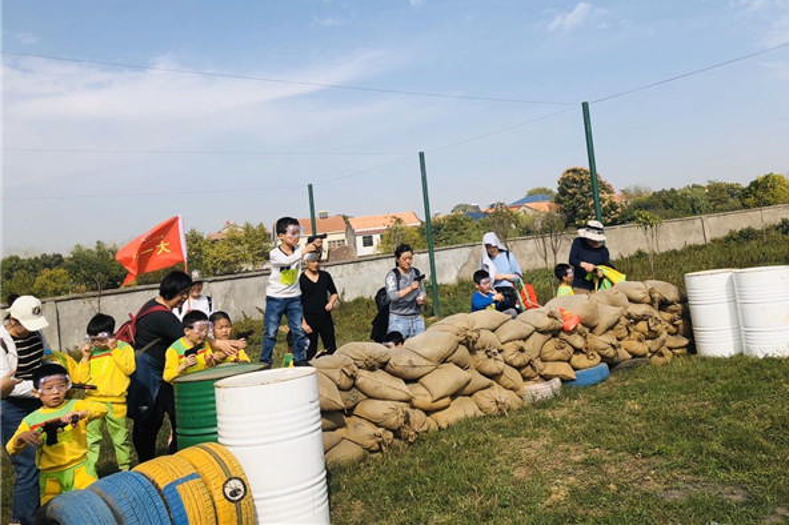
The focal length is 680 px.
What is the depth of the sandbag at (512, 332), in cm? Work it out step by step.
Endpoints: (495, 334), (533, 327)
True span ≈ 38.2 cm
Span in pixels = sqrt((533 - 495)^2 + (334 - 327)^2) = 39 px
Depth = focal length * true span / span in pixels = 680 * 38.2 / 39 = 666.1 cm
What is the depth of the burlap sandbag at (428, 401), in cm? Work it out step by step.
Endpoints: (407, 385), (449, 405)
True span ≈ 38.9 cm
Span in pixels = sqrt((449 - 407)^2 + (405 - 385)^2) = 47 px
Depth = focal length * true span / span in pixels = 680 * 38.9 / 47 = 562.8 cm
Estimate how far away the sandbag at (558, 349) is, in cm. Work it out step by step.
Endpoints: (540, 351), (574, 351)
True span ≈ 33.9 cm
Span in pixels = 574 - 540 = 34 px
Depth = focal length * true span / span in pixels = 680 * 33.9 / 34 = 678.0 cm
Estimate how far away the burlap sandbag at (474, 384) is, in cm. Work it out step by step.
Endpoints: (475, 370), (463, 395)
True span ≈ 25.1 cm
Span in pixels = sqrt((475 - 463)^2 + (395 - 370)^2) = 28 px
Depth = focal length * true span / span in pixels = 680 * 25.1 / 28 = 609.6 cm
